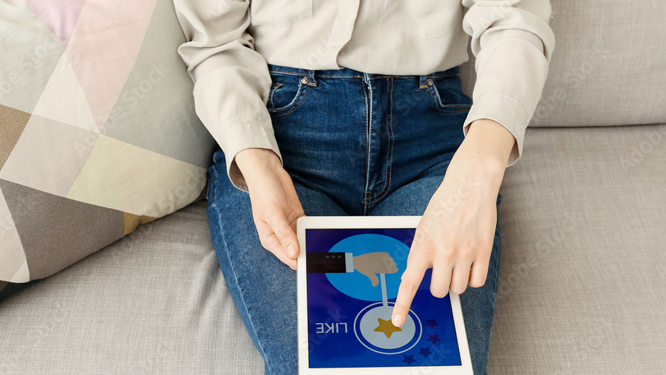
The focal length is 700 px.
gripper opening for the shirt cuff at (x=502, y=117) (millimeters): 76
